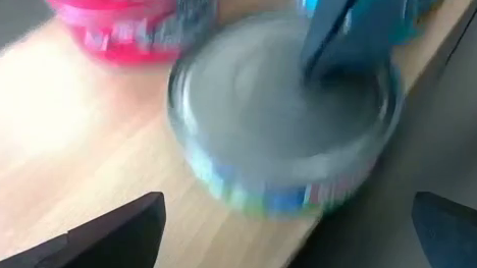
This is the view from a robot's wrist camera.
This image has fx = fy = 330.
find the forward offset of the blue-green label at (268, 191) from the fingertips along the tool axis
1.9 cm

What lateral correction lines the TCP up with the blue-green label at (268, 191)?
0.7 cm left

